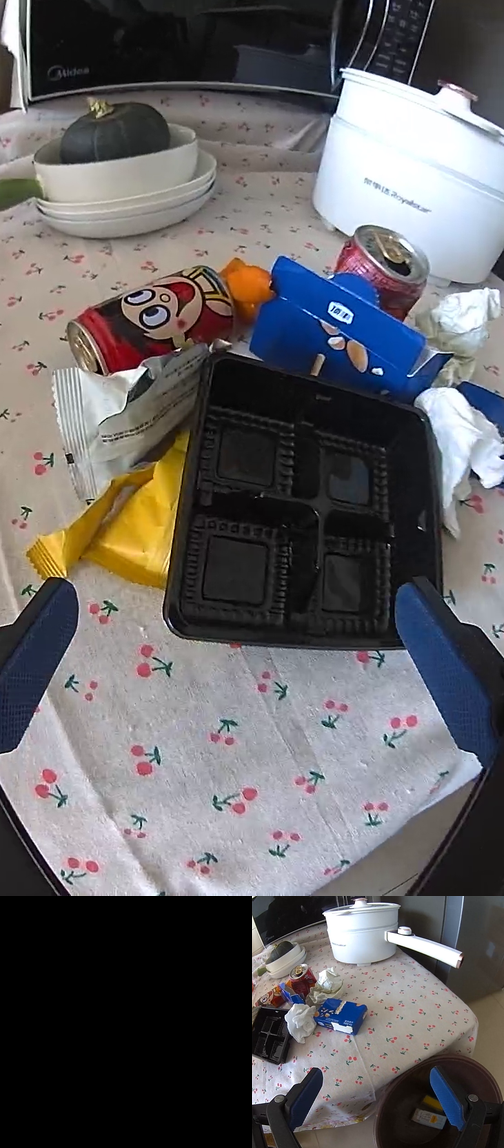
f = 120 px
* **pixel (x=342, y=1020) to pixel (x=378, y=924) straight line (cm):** 26.4
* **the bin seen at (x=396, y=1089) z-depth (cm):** 22.5
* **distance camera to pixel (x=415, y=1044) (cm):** 22.9
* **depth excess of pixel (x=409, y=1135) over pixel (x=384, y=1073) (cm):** 13.9
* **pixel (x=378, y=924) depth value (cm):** 30.1
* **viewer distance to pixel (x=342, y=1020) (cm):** 23.9
